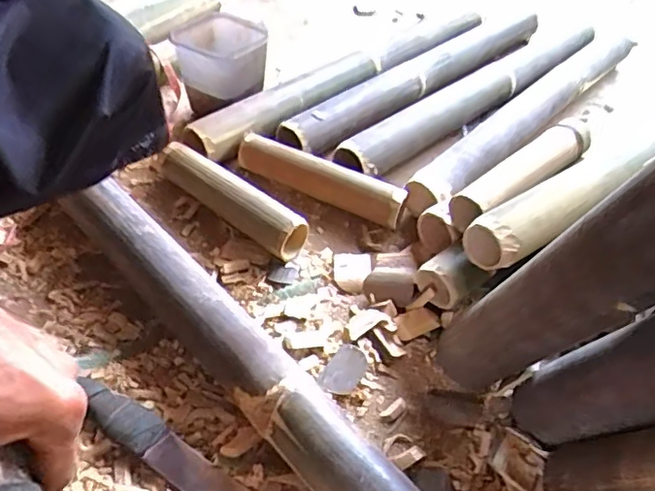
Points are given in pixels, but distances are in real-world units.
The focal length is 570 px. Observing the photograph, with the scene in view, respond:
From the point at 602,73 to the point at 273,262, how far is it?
2.289ft

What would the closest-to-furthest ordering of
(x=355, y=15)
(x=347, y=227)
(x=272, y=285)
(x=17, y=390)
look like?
(x=17, y=390), (x=272, y=285), (x=347, y=227), (x=355, y=15)

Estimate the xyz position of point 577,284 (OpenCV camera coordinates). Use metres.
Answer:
(0.164, 0.026, 0.374)

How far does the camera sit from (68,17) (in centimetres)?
41.3

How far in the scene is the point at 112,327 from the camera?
1.969 feet

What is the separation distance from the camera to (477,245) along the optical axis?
0.571m

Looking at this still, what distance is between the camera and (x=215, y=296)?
55.1 cm

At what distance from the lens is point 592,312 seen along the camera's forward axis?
38.0 cm

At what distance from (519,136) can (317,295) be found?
1.298 feet

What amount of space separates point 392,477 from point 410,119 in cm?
52.8

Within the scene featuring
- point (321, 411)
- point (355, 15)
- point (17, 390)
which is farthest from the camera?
point (355, 15)

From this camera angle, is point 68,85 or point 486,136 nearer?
point 68,85

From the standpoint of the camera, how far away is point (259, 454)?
1.642 ft

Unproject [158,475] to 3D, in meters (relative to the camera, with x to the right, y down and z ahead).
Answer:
(-0.144, 0.196, 0.487)

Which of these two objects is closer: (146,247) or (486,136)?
(146,247)

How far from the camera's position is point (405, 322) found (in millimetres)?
605

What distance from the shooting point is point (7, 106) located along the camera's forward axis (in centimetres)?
39.2

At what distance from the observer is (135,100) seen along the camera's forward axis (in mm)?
440

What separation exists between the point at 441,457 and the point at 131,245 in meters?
0.370

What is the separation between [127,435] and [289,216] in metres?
0.282

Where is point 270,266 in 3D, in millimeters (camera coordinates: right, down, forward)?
(-67, 24, 669)

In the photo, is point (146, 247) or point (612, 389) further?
point (146, 247)

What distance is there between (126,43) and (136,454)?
34.2cm
